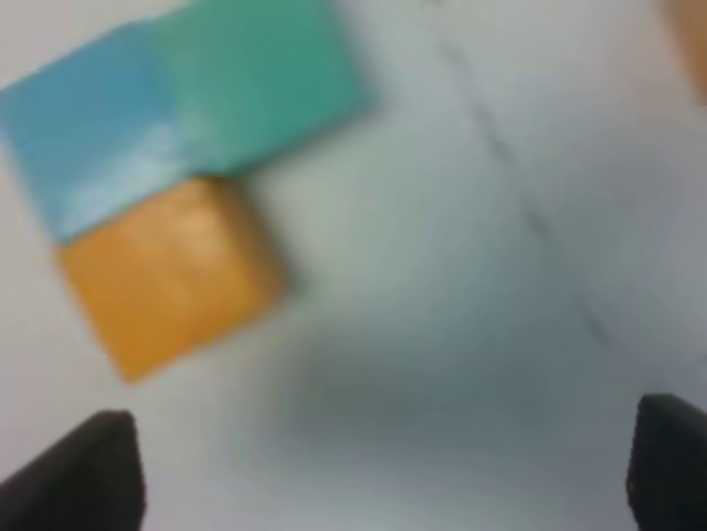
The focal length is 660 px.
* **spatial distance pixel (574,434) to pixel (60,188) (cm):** 17
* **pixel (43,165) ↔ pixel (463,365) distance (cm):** 13
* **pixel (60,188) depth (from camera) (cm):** 16
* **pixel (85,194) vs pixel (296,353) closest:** pixel (85,194)
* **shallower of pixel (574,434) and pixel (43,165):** pixel (43,165)
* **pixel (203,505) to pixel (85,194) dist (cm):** 11
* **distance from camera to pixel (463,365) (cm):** 21
